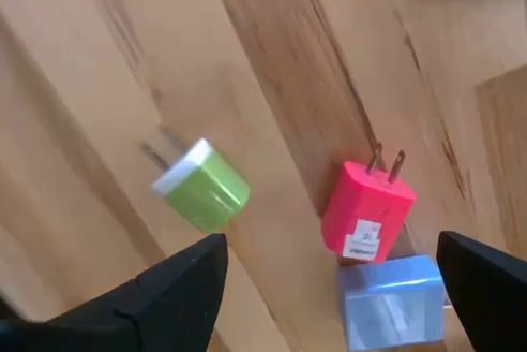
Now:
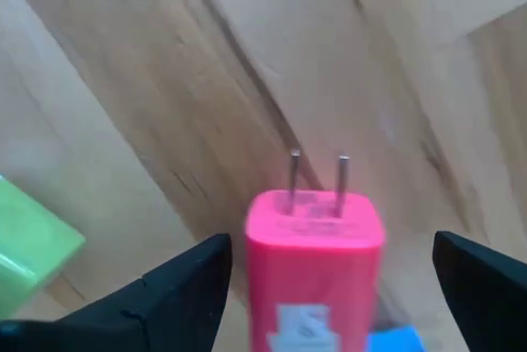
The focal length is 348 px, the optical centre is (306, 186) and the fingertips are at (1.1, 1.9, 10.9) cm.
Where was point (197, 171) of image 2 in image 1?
[315, 148]
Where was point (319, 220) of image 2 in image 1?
[383, 182]
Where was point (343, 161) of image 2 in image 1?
[399, 161]
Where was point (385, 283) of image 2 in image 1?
[412, 227]
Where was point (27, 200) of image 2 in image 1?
[226, 165]
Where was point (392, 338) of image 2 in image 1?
[413, 260]
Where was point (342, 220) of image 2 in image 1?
[393, 185]
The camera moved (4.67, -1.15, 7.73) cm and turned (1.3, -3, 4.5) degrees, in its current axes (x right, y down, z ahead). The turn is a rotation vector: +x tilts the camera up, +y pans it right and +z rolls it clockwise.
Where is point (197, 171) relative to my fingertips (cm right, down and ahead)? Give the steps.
Same point in image 1: (315, 148)
Lens distortion: small
Without the rotation = (315, 148) rotated by (-1.3, 3, -4.5) degrees = (331, 155)
Disparity in x = 331 - 197 = 134 px
Pixels from centre = 331 - 306 = 25 px
Depth = (focal length * move right - pixels from centre * move ahead) / disparity = (348 * 4.67 - 25 * 7.73) / 134 = (1625.16 - 193.25) / 134 = 1431.91 / 134 = 10.7 cm
Right of the camera = (x - centre x) * depth / focal length = (197 - 306) * 10.7 / 348 = -3.4 cm
Down from the camera = (y - centre y) * depth / focal length = (171 - 186) * 10.7 / 348 = -0.5 cm
From the fingertips = (right, down, depth) - fingertips = (-3.4, -0.5, 10.7) - (1.1, 1.9, 10.9) = (-4.5, -2.4, -0.2) cm
Is that point where the fingertips would close? no
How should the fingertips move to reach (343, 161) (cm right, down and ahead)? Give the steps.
Same point in image 1: (399, 161)
Lens distortion: small
Without the rotation = (399, 161) rotated by (-1.3, 3, -4.5) degrees = (417, 161)
Disparity in x = 417 - 343 = 74 px
Pixels from centre = 417 - 306 = 111 px
Depth = (focal length * move right - pixels from centre * move ahead) / disparity = (348 * 4.67 - 111 * 7.73) / 74 = (1625.16 - 858.03) / 74 = 767.13 / 74 = 10.4 cm
Right of the camera = (x - centre x) * depth / focal length = (343 - 306) * 10.4 / 348 = 1.1 cm
Down from the camera = (y - centre y) * depth / focal length = (161 - 186) * 10.4 / 348 = -0.7 cm
From the fingertips = (right, down, depth) - fingertips = (1.1, -0.7, 10.4) - (1.1, 1.9, 10.9) = (0.0, -2.6, -0.5) cm
Is that point where the fingertips would close? no
